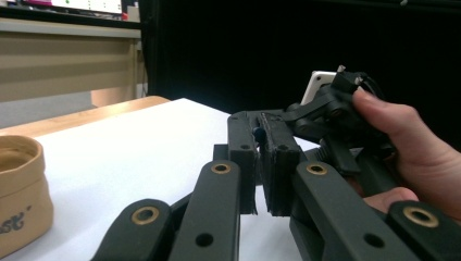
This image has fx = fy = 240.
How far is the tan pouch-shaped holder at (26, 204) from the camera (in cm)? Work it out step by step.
Real size ≈ 8.9 cm
Opposite edges: (26, 137), (26, 244)
Apparent size = 244 − 137 = 107 px
Depth = focal length × real size / apparent size = 240 × 8.9 / 107 = 20.0 cm
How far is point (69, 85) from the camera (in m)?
1.478
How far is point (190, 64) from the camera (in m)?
1.337
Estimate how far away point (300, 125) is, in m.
0.165
